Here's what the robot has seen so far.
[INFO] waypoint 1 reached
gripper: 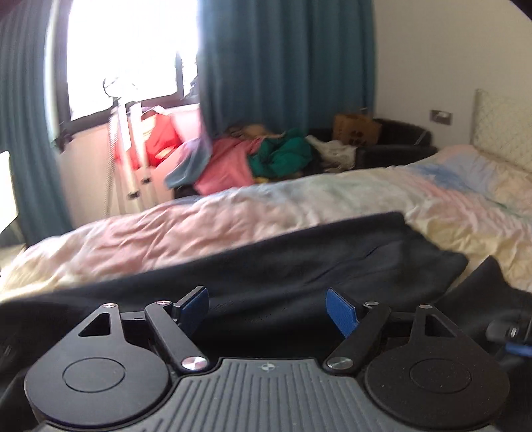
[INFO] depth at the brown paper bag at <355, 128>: 1.526 meters
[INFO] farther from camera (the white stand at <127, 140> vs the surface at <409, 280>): The white stand at <127, 140>
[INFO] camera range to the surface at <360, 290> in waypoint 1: 0.273 meters
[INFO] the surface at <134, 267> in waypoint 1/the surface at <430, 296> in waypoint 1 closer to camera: The surface at <430, 296> in waypoint 1
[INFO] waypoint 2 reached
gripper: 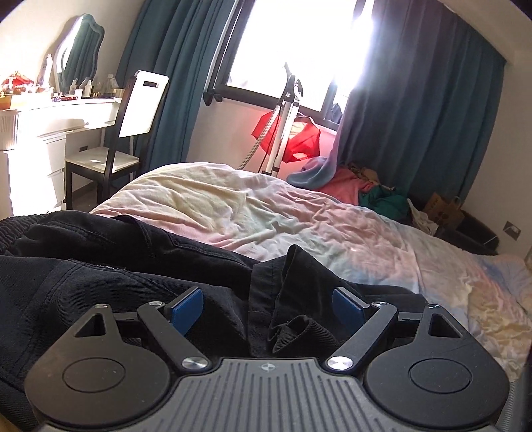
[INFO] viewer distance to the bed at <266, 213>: 0.543 meters
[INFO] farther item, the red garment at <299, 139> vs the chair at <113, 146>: The red garment
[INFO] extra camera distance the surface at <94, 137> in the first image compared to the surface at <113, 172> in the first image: 0.228 meters
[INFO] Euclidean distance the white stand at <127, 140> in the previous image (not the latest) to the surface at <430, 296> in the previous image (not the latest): 1.108 meters
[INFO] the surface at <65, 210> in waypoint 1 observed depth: 1.247 meters
